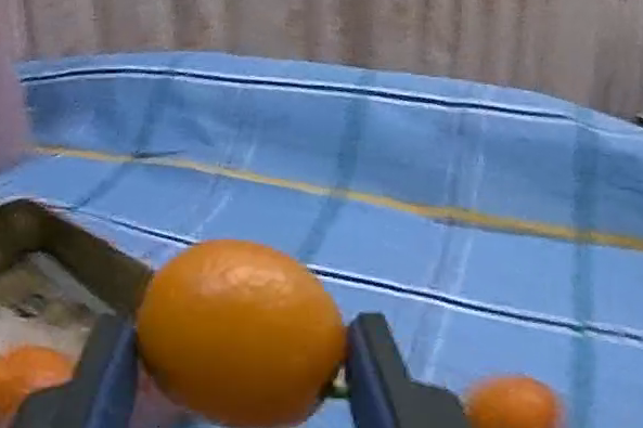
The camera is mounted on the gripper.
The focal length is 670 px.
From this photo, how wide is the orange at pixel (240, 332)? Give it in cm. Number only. 3.6
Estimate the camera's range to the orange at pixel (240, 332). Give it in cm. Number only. 10.9
